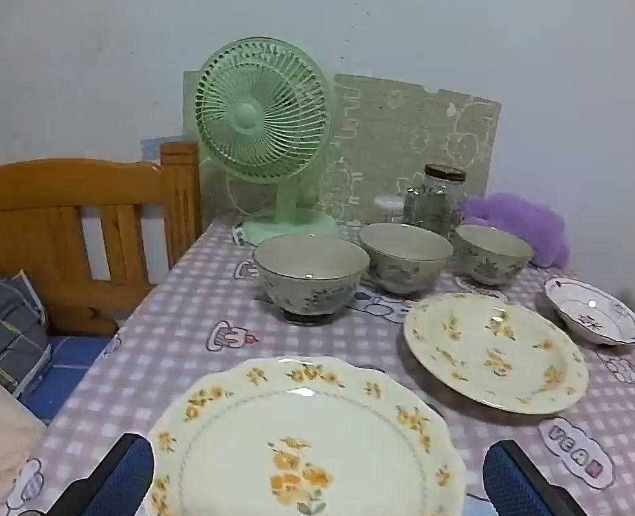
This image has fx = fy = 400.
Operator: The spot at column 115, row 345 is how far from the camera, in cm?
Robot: The depth is 37.2 centimetres.
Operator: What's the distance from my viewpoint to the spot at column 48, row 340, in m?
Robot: Somewhere near 0.808 metres.
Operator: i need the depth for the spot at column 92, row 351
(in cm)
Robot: Close to 79.1 centimetres.
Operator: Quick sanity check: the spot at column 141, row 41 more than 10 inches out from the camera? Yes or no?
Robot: yes
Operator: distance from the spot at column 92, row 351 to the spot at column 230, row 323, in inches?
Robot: Roughly 22.6 inches in a straight line.
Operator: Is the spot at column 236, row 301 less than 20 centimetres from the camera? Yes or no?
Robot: no
